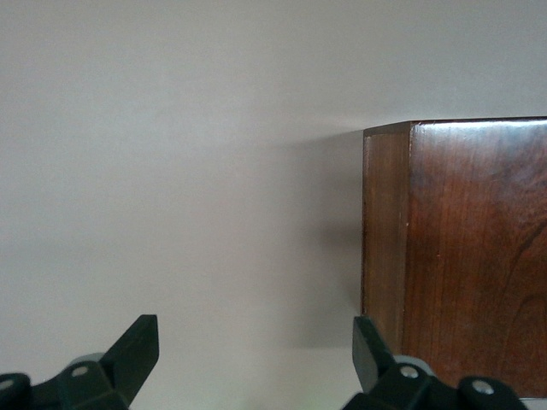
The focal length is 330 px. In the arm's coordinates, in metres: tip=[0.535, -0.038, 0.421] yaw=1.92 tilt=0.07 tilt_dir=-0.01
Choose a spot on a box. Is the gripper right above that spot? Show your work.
Box: pixel (385, 231)
Where the gripper would land: (276, 207)
Gap right in the picture ≈ 0.153 m
Gap up in the picture ≈ -0.015 m
Picture right, in the arm's axes = (cos(yaw), sin(yaw)) = (cos(1.92), sin(1.92)) = (-0.342, 0.940)
Picture up, in the arm's axes = (-sin(yaw), cos(yaw)) = (-0.940, -0.342)
Move = gap right × picture right + gap up × picture up = 0.153 × (-0.342, 0.940) + (-0.015) × (-0.940, -0.342) = (-0.038, 0.149) m
Target = tip + move = (0.535, -0.038) + (-0.038, 0.149) = (0.497, 0.111) m
Distance to move = √((-0.038)² + 0.149²) = 0.154 m
Lined up (within 0.02 m)? 0.154 ≥ 0.02, so no
